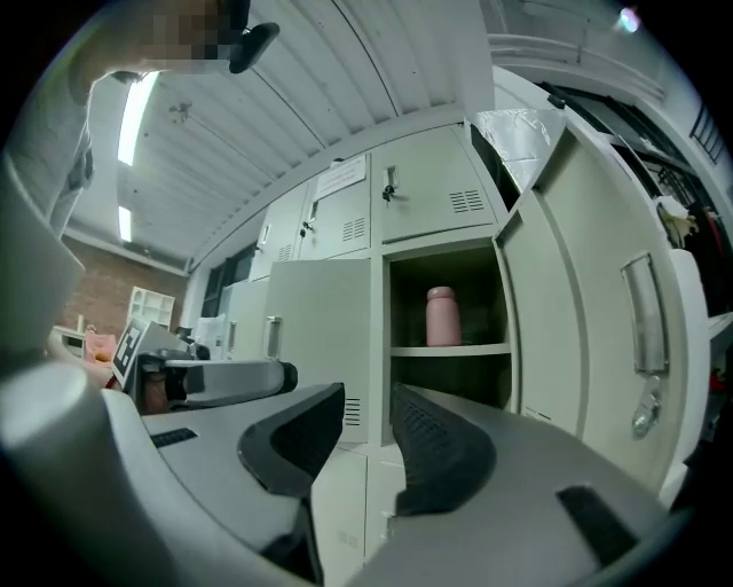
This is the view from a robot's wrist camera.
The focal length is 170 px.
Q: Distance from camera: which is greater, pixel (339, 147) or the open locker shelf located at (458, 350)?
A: Pixel (339, 147)
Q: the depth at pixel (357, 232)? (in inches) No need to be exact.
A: 18 in
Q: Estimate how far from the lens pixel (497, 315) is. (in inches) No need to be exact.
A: 19 in
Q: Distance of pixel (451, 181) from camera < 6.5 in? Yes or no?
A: No
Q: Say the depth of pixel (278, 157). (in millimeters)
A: 1414 mm
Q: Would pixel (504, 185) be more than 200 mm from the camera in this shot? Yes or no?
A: Yes
